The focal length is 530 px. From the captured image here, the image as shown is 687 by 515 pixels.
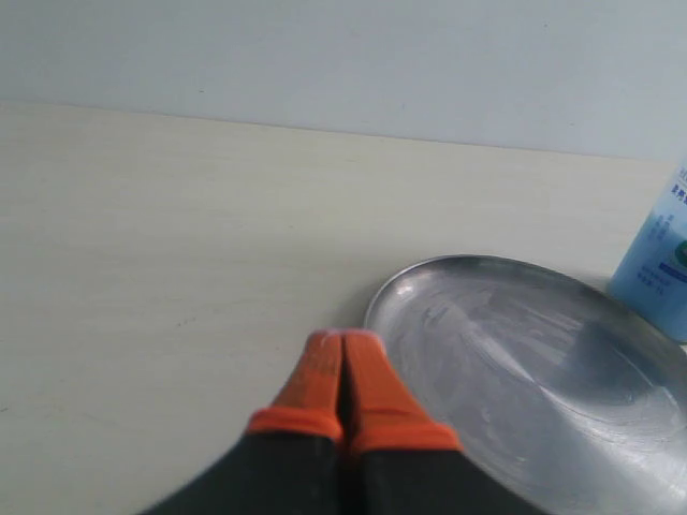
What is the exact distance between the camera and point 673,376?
15.21 inches

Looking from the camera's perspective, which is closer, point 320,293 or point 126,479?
point 126,479

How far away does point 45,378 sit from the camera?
0.316 metres

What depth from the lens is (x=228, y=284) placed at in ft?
1.332

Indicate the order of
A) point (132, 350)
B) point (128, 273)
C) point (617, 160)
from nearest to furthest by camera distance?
point (132, 350) → point (128, 273) → point (617, 160)

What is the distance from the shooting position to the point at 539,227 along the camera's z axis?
1.814ft

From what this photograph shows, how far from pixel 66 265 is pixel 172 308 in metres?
0.092

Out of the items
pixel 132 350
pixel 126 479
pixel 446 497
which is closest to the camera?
pixel 446 497

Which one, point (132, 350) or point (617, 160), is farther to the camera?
point (617, 160)

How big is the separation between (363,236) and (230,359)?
0.617 ft

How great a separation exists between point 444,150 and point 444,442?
0.637 metres

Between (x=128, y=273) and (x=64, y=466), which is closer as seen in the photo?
(x=64, y=466)

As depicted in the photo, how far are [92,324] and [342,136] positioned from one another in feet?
1.320

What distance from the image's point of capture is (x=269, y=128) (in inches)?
25.86

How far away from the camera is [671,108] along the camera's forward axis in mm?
729

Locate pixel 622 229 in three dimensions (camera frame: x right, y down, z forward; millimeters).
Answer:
(305, -5, 580)

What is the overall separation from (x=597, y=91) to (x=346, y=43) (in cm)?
34.2

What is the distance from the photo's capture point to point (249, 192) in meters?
0.522

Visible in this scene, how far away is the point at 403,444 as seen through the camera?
0.247 ft

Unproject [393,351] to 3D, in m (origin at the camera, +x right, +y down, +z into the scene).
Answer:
(0.036, 0.081, 0.366)

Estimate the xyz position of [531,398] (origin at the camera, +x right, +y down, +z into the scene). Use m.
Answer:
(0.126, 0.109, 0.353)

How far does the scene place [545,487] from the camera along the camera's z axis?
0.301 meters

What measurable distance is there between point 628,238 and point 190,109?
0.514 meters
